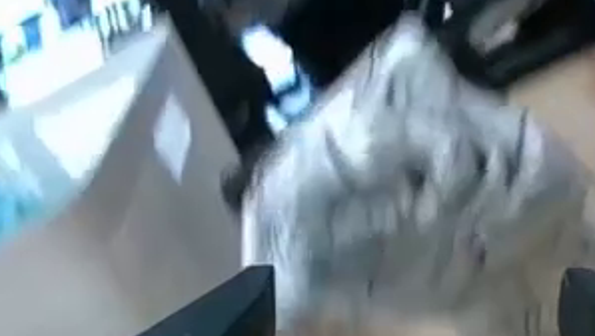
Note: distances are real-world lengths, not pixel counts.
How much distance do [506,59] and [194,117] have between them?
1.150 feet

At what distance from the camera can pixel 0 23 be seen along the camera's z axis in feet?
14.08

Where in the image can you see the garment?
[408,199]

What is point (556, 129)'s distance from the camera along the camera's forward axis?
0.53 meters

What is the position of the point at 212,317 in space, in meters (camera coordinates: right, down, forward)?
(-0.011, 0.019, 0.084)

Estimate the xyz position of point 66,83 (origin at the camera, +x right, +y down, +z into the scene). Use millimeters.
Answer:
(-178, -66, 528)

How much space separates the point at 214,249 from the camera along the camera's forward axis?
38.8cm

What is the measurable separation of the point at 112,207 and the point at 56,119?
0.29m

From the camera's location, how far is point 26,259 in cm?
25.8

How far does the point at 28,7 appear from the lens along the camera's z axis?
437.4 cm

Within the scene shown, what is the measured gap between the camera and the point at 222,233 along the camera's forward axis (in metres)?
0.41

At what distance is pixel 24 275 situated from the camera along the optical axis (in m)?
0.26

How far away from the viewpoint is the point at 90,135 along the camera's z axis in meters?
0.54
